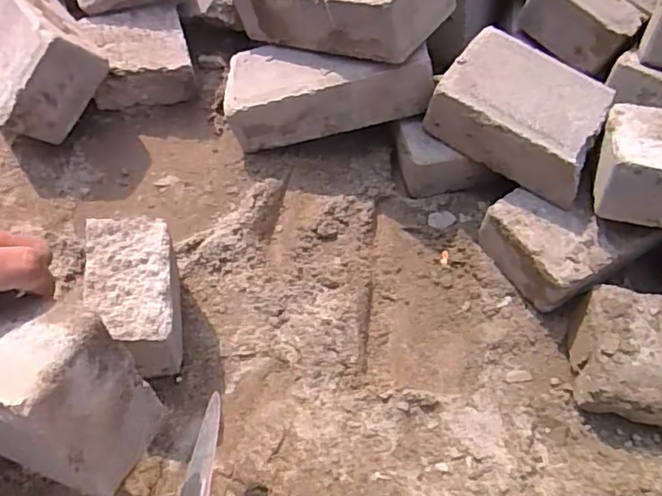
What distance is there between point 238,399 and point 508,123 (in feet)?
1.120

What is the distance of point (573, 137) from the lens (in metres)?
0.514

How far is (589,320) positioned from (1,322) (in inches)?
17.84

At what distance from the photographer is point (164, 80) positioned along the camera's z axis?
615 mm

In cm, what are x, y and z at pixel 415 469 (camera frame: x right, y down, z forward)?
(7.0, 18.3, 48.0)

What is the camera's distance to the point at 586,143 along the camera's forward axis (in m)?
0.516

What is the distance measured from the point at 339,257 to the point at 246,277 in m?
0.094

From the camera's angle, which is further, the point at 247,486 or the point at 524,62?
the point at 524,62

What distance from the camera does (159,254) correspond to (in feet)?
1.517

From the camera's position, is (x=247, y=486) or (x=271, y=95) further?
(x=271, y=95)

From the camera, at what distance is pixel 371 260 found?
588 millimetres

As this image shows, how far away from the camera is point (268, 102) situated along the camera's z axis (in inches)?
22.86

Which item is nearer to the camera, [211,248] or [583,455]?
[583,455]

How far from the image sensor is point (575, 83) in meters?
0.541

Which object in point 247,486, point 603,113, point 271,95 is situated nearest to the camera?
point 247,486

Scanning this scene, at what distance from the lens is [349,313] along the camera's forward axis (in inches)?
21.24

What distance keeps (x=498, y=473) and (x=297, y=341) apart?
0.205 meters

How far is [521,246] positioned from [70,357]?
15.64 inches

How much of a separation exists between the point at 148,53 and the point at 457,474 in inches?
19.81

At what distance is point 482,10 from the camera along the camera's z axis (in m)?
0.637

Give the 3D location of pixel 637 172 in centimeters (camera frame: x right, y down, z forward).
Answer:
(24.9, -6.2, 47.4)

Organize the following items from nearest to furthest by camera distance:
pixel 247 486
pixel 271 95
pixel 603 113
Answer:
pixel 247 486
pixel 603 113
pixel 271 95

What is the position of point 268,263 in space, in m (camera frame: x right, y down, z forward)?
(-0.062, 0.016, 0.572)
